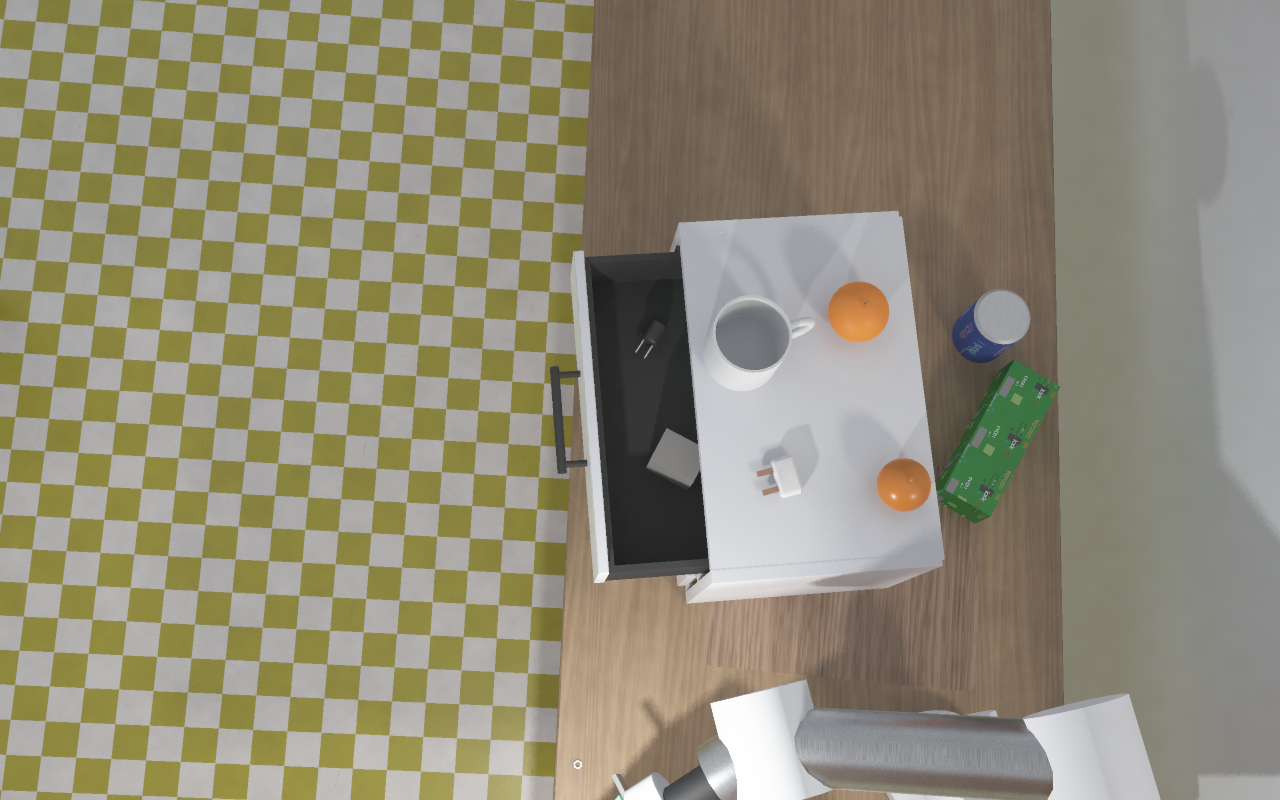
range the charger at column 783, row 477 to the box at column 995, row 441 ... 0.39 meters
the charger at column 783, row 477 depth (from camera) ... 1.73 meters
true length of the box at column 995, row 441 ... 0.21 meters
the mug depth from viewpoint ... 1.77 meters
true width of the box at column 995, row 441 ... 0.08 meters
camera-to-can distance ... 1.96 meters
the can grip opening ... 0.07 meters
